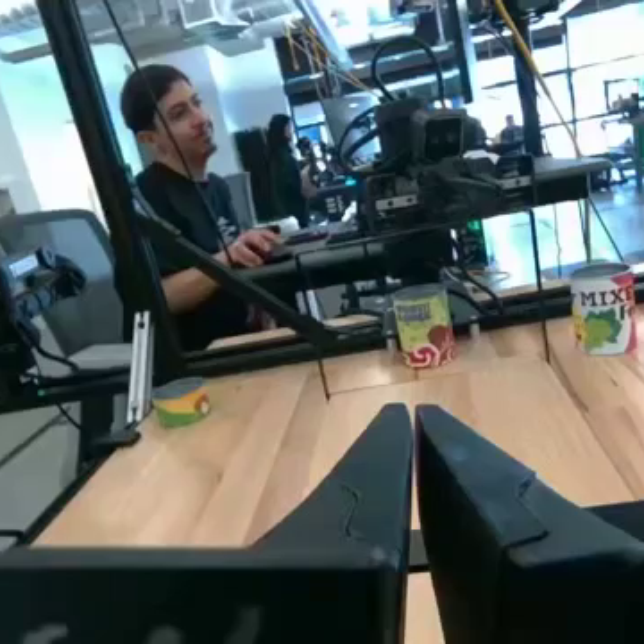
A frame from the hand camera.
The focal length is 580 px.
How long is the can located at (600, 279) in reality? (in centimeters)
Answer: 10 cm.
Checking: how far is the can located at (600, 279) from my camera right now? (in centimeters)
Answer: 59 cm.
